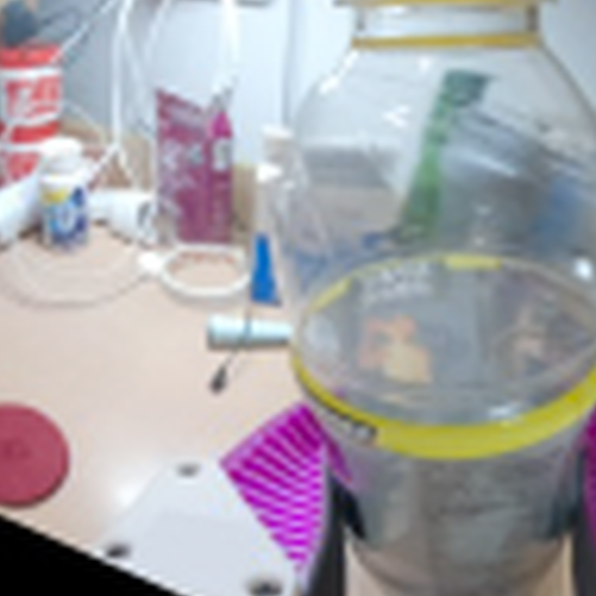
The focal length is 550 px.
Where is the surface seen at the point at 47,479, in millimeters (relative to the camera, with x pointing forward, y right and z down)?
(322, -177, 131)

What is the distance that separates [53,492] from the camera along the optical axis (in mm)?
318

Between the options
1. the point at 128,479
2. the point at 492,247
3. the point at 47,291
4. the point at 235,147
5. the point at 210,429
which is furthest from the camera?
the point at 235,147

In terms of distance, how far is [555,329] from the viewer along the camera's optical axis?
7.4 centimetres

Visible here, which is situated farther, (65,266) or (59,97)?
(59,97)

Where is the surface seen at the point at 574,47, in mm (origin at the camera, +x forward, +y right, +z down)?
(524, 312, -285)

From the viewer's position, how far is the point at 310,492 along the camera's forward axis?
103mm

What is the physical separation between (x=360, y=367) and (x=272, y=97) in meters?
0.668

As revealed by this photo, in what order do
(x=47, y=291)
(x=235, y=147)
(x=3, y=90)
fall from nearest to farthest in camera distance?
(x=47, y=291)
(x=3, y=90)
(x=235, y=147)

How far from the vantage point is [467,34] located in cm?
6.6

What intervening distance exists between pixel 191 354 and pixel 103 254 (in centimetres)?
19.8

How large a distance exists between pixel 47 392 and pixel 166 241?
25.7 centimetres

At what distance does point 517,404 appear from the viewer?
0.256 ft

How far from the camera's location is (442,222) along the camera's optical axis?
6.8 centimetres

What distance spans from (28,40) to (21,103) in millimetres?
79

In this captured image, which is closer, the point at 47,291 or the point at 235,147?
the point at 47,291

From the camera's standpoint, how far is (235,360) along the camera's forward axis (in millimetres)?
469

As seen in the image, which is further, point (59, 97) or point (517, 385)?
point (59, 97)

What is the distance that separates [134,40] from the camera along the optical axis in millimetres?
684

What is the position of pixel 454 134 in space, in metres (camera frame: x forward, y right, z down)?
(0.066, 0.020, -0.021)

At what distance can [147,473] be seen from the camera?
1.153 ft

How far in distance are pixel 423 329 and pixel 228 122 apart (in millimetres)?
510

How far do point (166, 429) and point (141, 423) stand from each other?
2.0 centimetres
